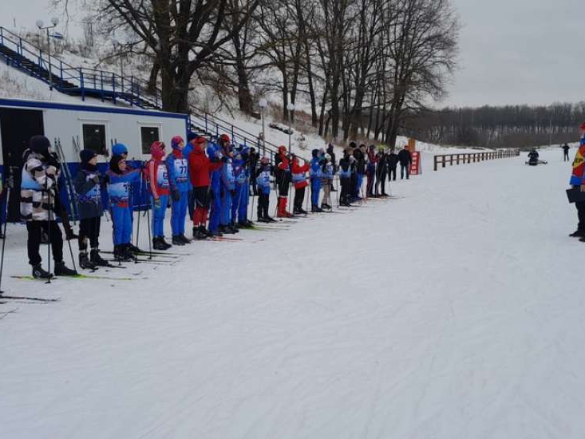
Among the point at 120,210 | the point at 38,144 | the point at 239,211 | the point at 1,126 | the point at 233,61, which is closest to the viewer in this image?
the point at 38,144

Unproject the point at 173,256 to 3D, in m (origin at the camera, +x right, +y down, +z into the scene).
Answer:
(-1.99, 0.62, 8.72)

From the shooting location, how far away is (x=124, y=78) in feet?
93.2

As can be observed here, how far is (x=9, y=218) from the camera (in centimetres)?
1073

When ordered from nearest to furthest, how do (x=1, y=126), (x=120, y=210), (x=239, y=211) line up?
(x=120, y=210) < (x=1, y=126) < (x=239, y=211)

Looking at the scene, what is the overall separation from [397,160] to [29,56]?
68.9 feet

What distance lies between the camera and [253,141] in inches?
1103

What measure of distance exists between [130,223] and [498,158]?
60468mm

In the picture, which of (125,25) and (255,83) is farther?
(255,83)

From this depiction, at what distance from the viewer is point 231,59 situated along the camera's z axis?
21.9 metres

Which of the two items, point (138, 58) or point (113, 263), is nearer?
point (113, 263)

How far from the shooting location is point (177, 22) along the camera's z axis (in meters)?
20.6

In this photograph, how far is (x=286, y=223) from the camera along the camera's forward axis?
41.0ft

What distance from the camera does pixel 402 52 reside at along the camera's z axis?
152ft

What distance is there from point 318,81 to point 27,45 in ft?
72.1

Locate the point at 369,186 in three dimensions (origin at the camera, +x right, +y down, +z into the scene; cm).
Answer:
(263, -113, 1788)

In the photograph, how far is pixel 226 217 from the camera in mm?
11070

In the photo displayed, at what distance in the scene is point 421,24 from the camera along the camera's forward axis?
151ft

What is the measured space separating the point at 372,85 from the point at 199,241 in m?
37.9

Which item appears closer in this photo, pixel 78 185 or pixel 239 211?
pixel 78 185

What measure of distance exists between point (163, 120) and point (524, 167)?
3098cm

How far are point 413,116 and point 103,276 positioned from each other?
46772 mm

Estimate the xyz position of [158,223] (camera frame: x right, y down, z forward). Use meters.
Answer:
(-2.42, 0.06, 9.40)
